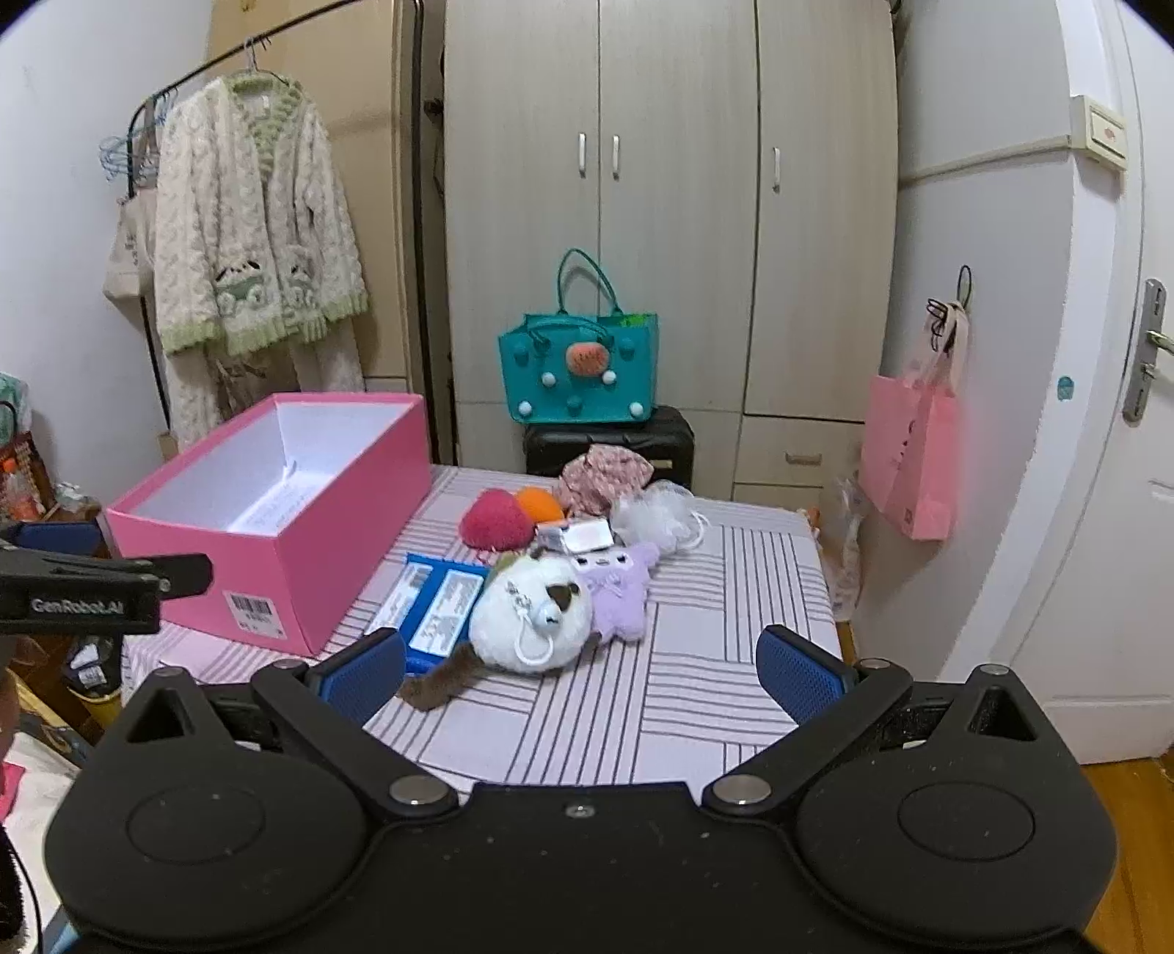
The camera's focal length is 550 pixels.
**In this wrist-camera shot, is the pink bag seen at 914,456 to the right or the left of the red pom?
A. left
B. right**
B

**Does the open pink box seen at 294,558 lie farther from the camera than the floral cloth seen at 606,474, or closer to it?
A. farther
B. closer**
B

**If the purple plush seen at 624,588 stays put, which way does the pink bag seen at 914,456 go to reach it, right or left?
A. right
B. left**
B

